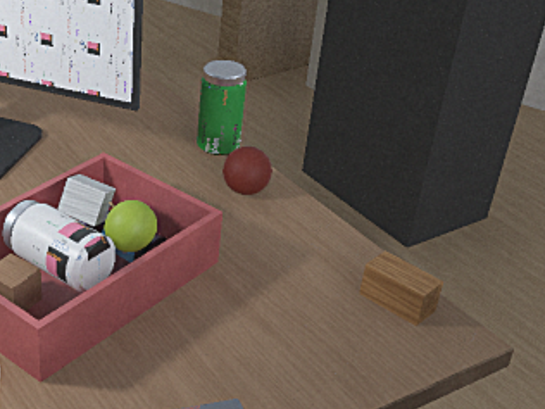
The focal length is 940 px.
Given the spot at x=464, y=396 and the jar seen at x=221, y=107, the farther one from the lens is the spot at x=464, y=396.
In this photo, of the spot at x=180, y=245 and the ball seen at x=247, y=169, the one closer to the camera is the spot at x=180, y=245.
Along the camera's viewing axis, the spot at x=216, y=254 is 1.2 meters out.
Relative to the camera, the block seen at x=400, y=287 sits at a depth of 1.1 meters.
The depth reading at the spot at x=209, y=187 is 1.3 meters.
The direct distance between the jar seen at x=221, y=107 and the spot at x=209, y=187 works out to 0.1 meters.
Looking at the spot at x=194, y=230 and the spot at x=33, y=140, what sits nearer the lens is the spot at x=194, y=230.
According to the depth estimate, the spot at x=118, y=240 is 1.1 meters from the camera.
